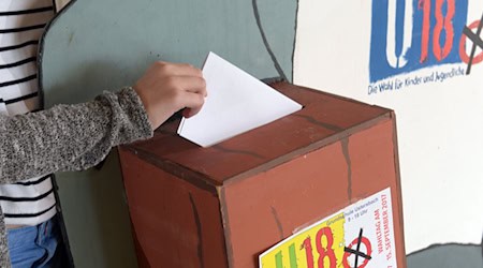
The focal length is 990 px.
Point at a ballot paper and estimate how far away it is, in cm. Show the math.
Pixel: (233, 104)
Edges: (181, 120), (279, 92)
Apparent span = sqrt((279 - 181)^2 + (120 - 92)^2) = 102 px
Actual span ≈ 14.4 cm
Depth = focal length * actual span / apparent span = 990 * 14.4 / 102 = 139.8 cm
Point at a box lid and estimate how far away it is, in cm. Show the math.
Pixel: (261, 139)
Edges: (121, 150), (388, 109)
Apparent span = sqrt((388 - 121)^2 + (150 - 109)^2) = 270 px
Actual span ≈ 37.0 cm
Depth = focal length * actual span / apparent span = 990 * 37.0 / 270 = 135.7 cm
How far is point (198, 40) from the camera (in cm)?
156.3
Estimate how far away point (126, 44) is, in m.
1.49
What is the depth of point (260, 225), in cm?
130.8
